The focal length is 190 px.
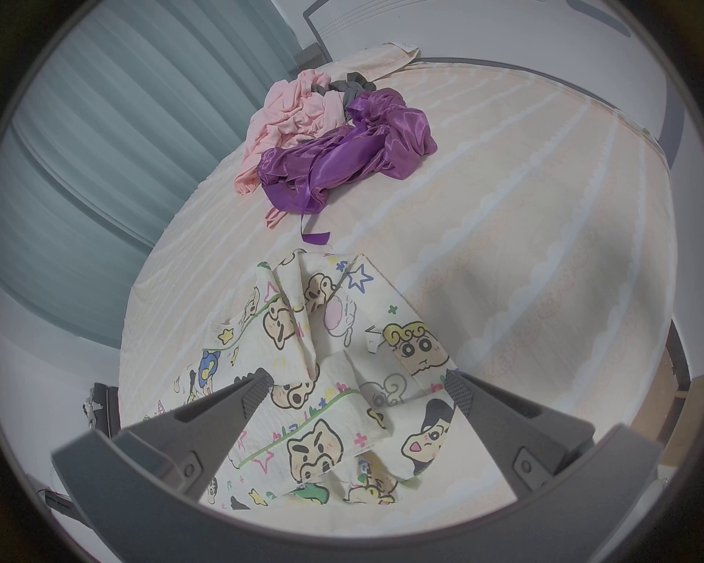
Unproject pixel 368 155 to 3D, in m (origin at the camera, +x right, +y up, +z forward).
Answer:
(0.021, 0.153, 0.203)

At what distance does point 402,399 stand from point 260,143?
0.481 metres

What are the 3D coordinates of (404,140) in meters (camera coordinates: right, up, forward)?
(0.056, 0.147, 0.167)

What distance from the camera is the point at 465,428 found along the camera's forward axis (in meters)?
0.096

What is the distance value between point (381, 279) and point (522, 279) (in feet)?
0.385

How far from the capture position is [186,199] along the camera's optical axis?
983 millimetres

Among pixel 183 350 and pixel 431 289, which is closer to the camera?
pixel 431 289

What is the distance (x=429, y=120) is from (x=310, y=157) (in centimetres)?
20.9

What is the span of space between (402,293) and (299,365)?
0.322ft

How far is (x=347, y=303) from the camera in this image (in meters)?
0.170

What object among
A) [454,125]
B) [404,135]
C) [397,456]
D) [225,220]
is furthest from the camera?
[225,220]

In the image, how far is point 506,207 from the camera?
142 mm

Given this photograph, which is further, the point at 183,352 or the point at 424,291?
the point at 183,352

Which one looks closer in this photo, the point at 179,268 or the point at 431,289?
the point at 431,289

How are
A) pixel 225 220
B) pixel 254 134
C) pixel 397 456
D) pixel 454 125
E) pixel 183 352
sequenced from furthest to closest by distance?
pixel 225 220
pixel 254 134
pixel 183 352
pixel 454 125
pixel 397 456

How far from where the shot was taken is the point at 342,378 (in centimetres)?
13.4

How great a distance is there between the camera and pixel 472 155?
180mm

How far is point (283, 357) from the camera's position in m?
0.137

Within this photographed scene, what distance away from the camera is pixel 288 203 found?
254 millimetres

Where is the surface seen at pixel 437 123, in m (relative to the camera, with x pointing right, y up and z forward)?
(0.136, 0.251, 0.231)

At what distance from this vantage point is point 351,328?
15.9 cm

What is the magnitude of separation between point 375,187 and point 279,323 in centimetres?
18.5

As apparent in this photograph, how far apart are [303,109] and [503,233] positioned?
44.5 centimetres
